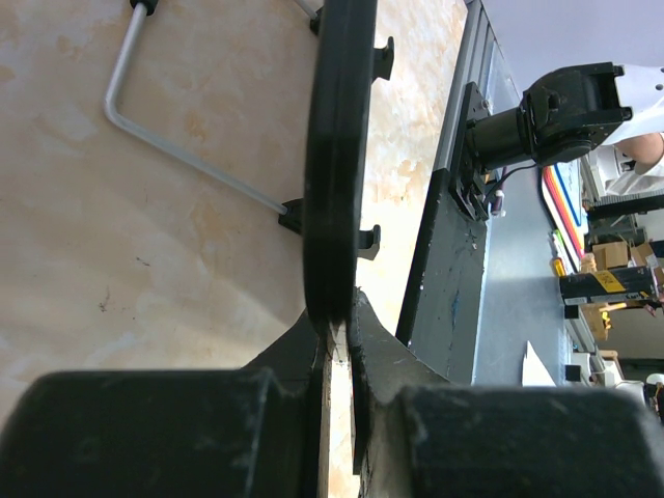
How long would a straight line from pixel (522, 221) to pixel (163, 93) be, in centimetres? Answer: about 58.1 cm
how far pixel (333, 203) from pixel (234, 419)
In centimetres, please. Answer: about 3.7 cm
So is pixel (234, 419) further from the camera than 5 cm, would you say? True or false? Answer: false
depth of pixel (333, 203)
In centimetres, please. Answer: about 6.3 cm
What's the camera's distance to pixel (625, 34), in centimetres? Answer: about 64.4 cm
Estimate the distance between the camera and pixel (219, 79). In centimetres, please. Answer: about 21.8 cm
Does the camera see pixel (449, 211) from a shorter distance than pixel (522, 221)? True or false? Answer: true
how far apart pixel (219, 79) and pixel (625, 34)
In centimetres, please. Answer: about 72.3 cm
